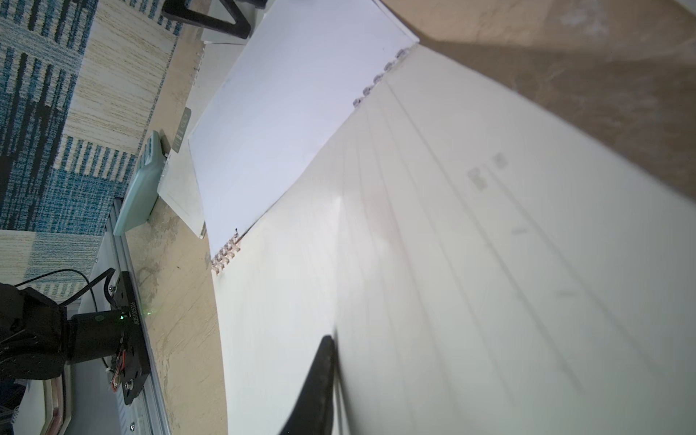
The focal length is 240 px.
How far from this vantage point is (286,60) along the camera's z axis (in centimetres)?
20.9

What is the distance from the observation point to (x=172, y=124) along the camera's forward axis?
0.405 metres

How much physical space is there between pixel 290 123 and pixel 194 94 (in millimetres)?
248

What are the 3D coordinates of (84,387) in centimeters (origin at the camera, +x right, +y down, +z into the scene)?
(-51.4, 30.8, 46.8)

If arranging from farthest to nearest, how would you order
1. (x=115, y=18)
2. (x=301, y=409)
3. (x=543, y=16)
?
(x=115, y=18) > (x=543, y=16) > (x=301, y=409)

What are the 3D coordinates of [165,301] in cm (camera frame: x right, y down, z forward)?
(-25.4, 10.8, 33.6)

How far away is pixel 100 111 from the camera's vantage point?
471mm

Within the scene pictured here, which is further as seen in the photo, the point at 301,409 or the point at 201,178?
the point at 201,178

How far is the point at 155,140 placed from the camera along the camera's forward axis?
0.401 m

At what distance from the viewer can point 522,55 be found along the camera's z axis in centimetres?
12.5

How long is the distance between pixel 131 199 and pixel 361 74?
1.223ft

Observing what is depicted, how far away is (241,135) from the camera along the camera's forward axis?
9.43 inches

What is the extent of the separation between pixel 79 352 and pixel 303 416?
47.2 cm

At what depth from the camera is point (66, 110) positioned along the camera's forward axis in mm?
441

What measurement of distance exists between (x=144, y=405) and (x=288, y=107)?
426 mm

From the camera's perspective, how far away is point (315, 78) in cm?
17.8

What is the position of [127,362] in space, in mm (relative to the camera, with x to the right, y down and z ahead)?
(-332, 203, 362)

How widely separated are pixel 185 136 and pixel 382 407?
1.274 ft

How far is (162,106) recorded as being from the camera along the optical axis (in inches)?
17.60

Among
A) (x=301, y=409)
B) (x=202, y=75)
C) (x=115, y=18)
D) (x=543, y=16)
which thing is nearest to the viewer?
(x=301, y=409)

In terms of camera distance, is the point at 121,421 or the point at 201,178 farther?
the point at 121,421

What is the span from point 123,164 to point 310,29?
59.0 centimetres

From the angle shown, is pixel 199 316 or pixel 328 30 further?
pixel 199 316
